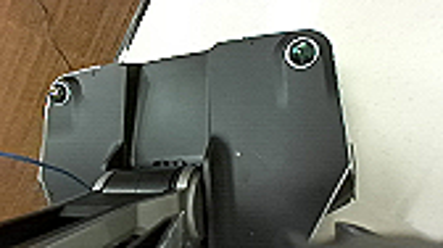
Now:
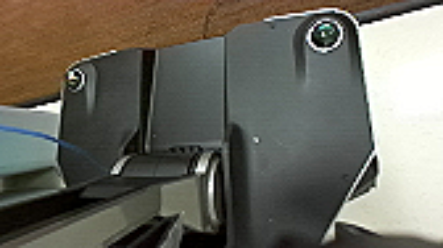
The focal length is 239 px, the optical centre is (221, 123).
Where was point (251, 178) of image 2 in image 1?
[233, 191]
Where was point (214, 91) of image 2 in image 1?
[197, 105]
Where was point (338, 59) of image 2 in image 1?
[314, 75]
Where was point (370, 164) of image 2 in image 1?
[346, 178]
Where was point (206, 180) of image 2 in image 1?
[187, 195]
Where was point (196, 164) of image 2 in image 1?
[177, 179]
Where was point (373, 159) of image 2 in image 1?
[348, 173]
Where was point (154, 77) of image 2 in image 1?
[138, 92]
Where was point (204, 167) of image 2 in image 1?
[185, 182]
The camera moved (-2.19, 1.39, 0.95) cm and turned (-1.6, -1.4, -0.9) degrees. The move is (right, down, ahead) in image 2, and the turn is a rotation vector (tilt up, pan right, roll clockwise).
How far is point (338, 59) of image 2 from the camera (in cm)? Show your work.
Same point in image 1: (314, 75)
Lens distortion: small
Corrected for the turn = (314, 75) rotated by (1.6, 1.4, 0.9) degrees = (322, 69)
Parallax in x = 322 - 338 = -16 px
Pixels from centre = 322 - 221 = 101 px
Depth = (focal length * move right - pixels from centre * move ahead) / parallax = (239 * (-2.19) - 101 * 0.95) / (-16) = (-523.41 - 95.95) / (-16) = -619.36 / (-16) = 38.7 cm
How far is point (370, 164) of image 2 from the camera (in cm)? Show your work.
Same point in image 1: (346, 178)
Lens distortion: small
Corrected for the turn = (346, 178) rotated by (1.6, 1.4, 0.9) degrees = (352, 174)
Parallax in x = 352 - 370 = -18 px
Pixels from centre = 352 - 221 = 131 px
Depth = (focal length * move right - pixels from centre * move ahead) / parallax = (239 * (-2.19) - 131 * 0.95) / (-18) = (-523.41 - 124.45) / (-18) = -647.86 / (-18) = 36.0 cm
